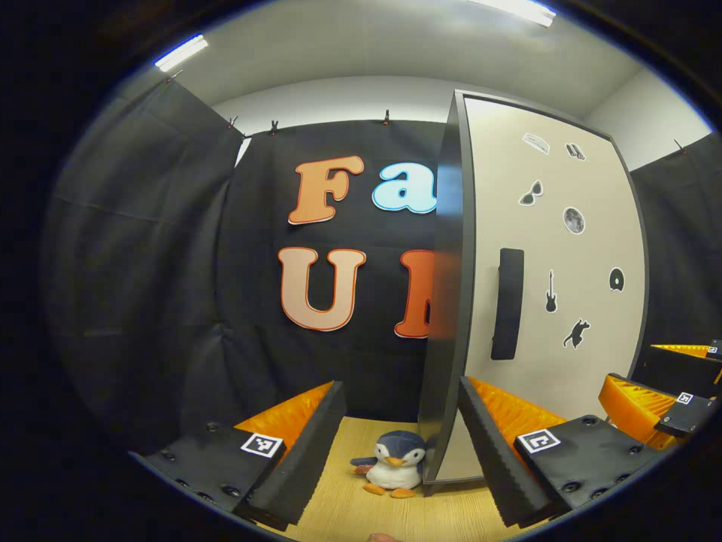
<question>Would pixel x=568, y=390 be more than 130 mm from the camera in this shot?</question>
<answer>yep</answer>
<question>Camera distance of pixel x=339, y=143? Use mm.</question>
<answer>894 mm</answer>
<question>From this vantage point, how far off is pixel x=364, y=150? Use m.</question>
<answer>0.871 m</answer>
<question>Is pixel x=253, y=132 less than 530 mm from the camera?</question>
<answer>nope</answer>
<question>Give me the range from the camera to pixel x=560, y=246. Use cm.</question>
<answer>25.1 cm</answer>
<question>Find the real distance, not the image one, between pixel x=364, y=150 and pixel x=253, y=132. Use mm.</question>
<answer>689 mm</answer>
